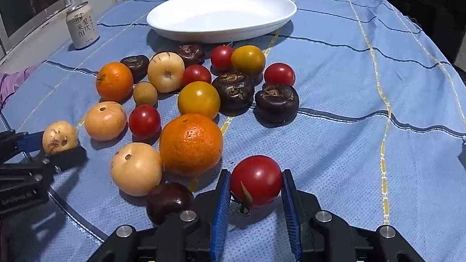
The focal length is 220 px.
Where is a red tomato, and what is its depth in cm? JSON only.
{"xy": [258, 172], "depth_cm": 11.1}
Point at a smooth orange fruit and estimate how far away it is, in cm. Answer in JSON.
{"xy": [190, 149], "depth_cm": 13.1}
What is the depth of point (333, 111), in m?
0.21
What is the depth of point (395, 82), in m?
0.24
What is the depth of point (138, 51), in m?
0.29
